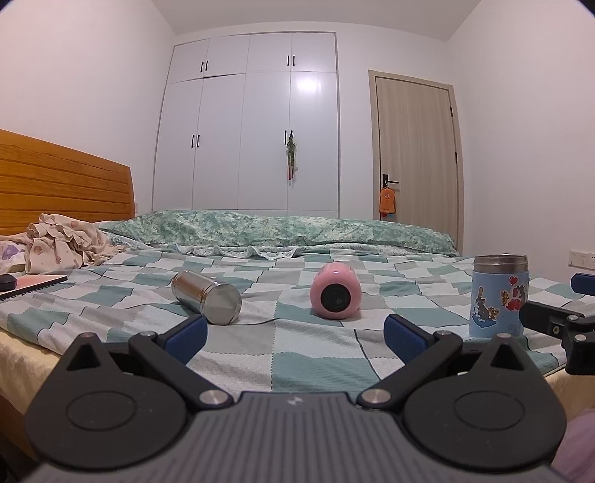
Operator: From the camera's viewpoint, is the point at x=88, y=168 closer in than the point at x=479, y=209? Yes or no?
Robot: Yes.
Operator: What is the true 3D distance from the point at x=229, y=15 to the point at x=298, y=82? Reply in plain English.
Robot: Close to 1.11 m.
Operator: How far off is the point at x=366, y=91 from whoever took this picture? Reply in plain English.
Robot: I'd say 2.23 m.
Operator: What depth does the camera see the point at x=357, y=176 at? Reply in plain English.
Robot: Approximately 2.30 m.
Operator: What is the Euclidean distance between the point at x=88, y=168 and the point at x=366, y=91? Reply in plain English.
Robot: Around 2.35 m, point to point.
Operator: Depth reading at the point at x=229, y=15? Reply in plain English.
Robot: I'd say 2.01 m.
